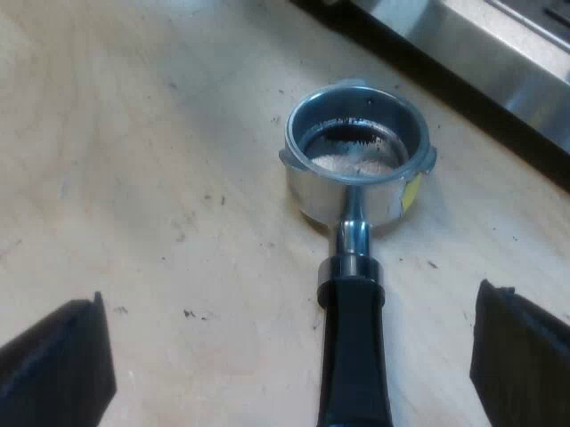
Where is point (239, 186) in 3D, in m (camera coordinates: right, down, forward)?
(-0.025, -0.017, 0.252)

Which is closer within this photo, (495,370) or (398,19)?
(495,370)

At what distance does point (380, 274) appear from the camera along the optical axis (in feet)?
0.684

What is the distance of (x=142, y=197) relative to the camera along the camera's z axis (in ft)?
0.807

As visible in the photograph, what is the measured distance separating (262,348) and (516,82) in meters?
0.161

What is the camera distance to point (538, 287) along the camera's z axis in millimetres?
232

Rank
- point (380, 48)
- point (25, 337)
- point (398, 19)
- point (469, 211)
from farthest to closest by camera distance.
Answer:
point (380, 48)
point (398, 19)
point (469, 211)
point (25, 337)

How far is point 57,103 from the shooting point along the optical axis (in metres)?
0.273

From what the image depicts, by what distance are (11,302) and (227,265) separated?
85 mm

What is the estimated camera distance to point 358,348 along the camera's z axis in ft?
0.607

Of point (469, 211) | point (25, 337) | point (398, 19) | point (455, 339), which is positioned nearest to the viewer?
point (25, 337)

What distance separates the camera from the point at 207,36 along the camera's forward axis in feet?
1.009

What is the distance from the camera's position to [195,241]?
0.235m

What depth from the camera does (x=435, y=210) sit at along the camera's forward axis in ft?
0.824

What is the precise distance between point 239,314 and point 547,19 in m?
0.187

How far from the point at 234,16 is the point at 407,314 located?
0.661ft

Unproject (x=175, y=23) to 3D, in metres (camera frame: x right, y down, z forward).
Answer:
(-0.066, -0.114, 0.312)

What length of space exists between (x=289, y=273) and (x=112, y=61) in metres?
0.156

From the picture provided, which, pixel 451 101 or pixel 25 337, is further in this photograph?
pixel 451 101

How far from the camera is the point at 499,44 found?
0.242 metres

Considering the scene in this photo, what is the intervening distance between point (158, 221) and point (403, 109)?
0.116 meters

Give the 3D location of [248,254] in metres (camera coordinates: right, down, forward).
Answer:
(-0.019, 0.014, 0.233)

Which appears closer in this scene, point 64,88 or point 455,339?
point 455,339
